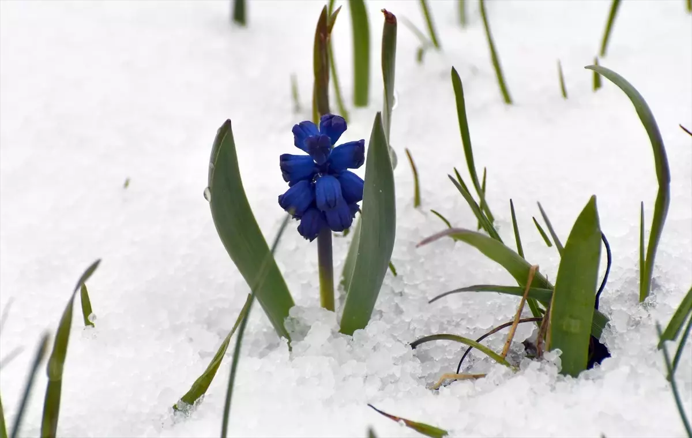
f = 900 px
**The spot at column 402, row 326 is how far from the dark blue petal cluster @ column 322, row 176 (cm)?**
Just about 4.5 centimeters.

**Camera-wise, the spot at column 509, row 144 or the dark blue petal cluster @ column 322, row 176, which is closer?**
The dark blue petal cluster @ column 322, row 176 is closer to the camera.

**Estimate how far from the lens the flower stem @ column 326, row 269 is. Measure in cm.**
Roughly 20.0 centimeters.

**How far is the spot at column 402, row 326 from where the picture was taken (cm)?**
20.5 centimeters, roughly.

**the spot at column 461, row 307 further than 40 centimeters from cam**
no

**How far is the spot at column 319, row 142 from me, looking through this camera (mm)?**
Maybe 176 millimeters.

